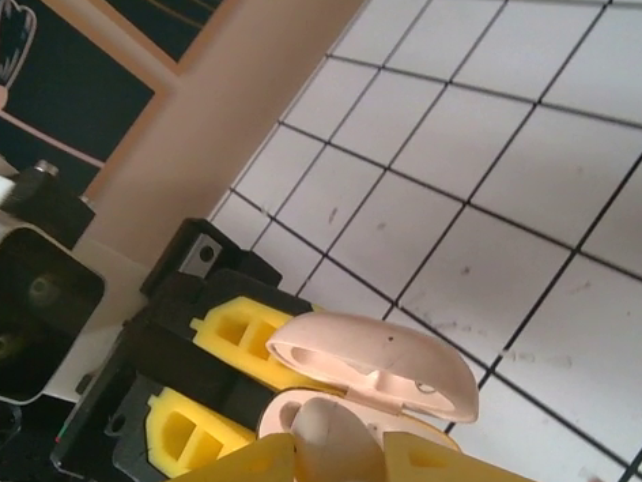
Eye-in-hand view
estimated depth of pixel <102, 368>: 17.5 cm
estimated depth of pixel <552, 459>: 31.1 cm
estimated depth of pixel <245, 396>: 18.4 cm
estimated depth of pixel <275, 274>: 21.2 cm
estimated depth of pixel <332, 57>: 65.7 cm
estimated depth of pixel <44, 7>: 55.8 cm
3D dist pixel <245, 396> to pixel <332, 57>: 54.8 cm
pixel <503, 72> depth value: 47.8 cm
